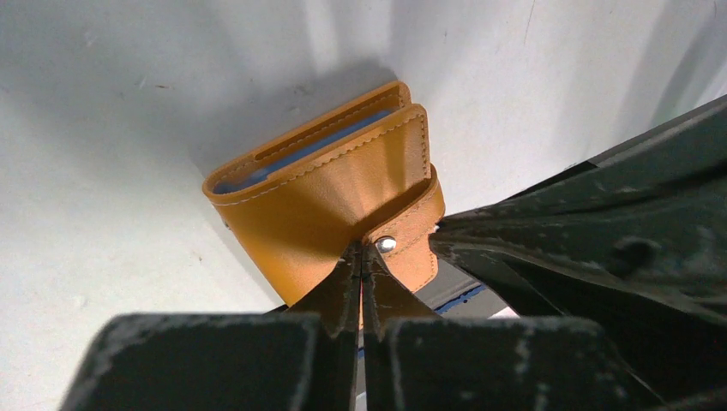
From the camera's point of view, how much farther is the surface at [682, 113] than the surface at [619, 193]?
Around 18.7 cm
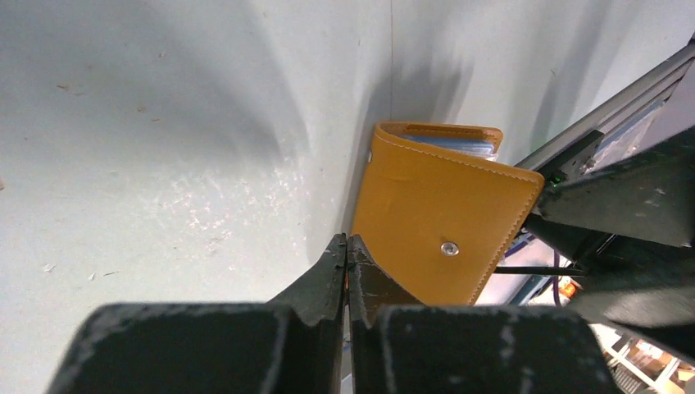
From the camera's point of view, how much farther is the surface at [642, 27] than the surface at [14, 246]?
Around 19.0 cm
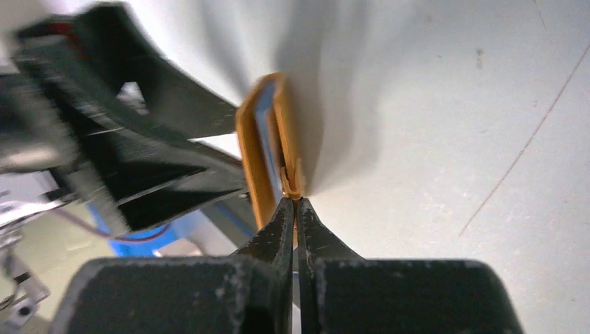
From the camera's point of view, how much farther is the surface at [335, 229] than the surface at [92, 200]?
Around 9.7 cm
